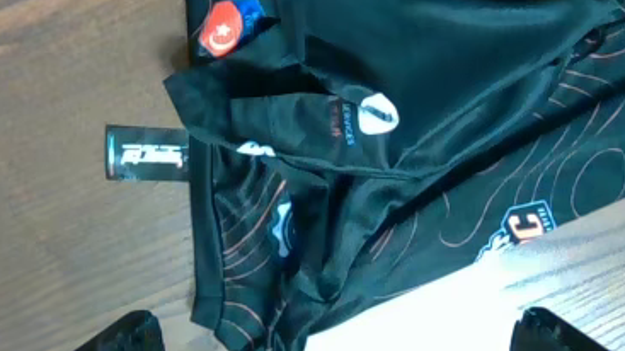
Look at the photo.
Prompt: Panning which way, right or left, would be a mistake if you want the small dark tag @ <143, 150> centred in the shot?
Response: Right.

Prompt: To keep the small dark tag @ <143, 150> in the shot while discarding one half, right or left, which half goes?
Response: Right.

